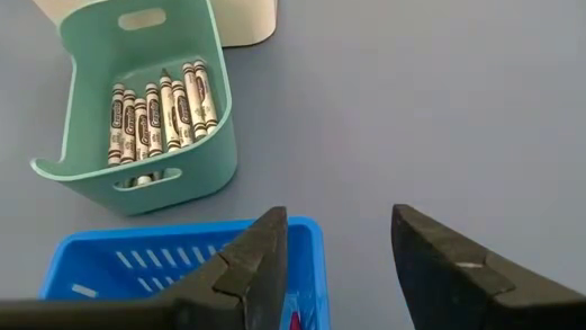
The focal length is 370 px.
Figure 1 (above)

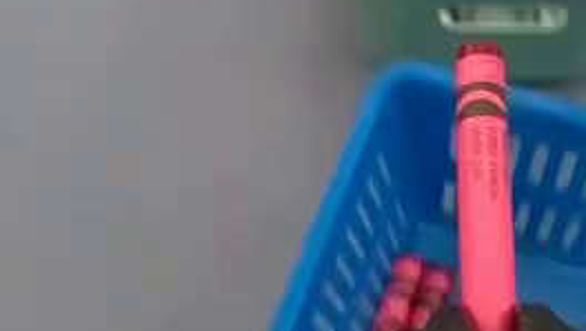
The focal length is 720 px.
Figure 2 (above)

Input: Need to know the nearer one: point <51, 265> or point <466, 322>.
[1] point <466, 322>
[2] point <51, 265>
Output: 1
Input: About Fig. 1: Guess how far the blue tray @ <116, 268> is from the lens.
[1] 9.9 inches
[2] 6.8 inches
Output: 2
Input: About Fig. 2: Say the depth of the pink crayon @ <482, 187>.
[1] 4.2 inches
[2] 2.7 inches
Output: 1
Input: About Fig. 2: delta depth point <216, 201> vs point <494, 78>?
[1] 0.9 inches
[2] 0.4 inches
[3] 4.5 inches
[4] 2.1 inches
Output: 3
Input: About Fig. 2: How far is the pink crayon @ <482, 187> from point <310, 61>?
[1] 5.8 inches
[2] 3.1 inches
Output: 1
